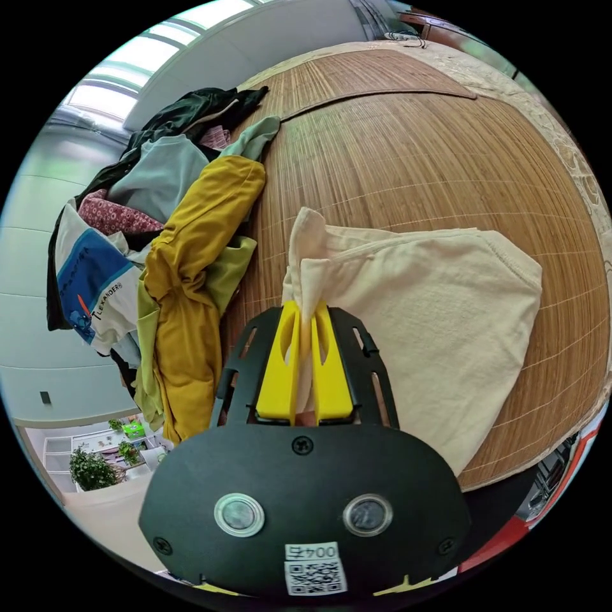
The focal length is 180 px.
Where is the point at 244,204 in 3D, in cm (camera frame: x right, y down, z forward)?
(-11.2, -20.3, 29.3)

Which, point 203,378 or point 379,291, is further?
point 203,378

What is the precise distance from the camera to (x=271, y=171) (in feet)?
1.034

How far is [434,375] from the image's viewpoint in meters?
0.167

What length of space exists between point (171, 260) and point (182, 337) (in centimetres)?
14.5

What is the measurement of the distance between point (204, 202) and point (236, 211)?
6.2 centimetres

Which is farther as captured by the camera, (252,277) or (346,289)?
(252,277)

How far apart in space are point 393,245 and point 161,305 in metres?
0.409

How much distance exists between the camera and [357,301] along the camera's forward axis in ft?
0.689

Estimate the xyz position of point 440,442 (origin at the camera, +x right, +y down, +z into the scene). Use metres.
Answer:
(0.172, 0.163, 0.147)

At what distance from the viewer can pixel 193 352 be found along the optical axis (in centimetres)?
30.1

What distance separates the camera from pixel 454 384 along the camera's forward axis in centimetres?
15.5

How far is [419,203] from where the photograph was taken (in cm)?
19.8

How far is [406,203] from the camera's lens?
0.206 meters

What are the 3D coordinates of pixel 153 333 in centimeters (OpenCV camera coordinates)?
(-29.7, 4.2, 27.7)

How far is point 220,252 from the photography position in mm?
279

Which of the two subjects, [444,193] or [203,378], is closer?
[444,193]

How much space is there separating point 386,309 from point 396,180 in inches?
8.14

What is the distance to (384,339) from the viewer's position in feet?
0.643

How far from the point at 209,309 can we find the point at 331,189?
308mm

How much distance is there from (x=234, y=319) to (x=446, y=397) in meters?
0.365
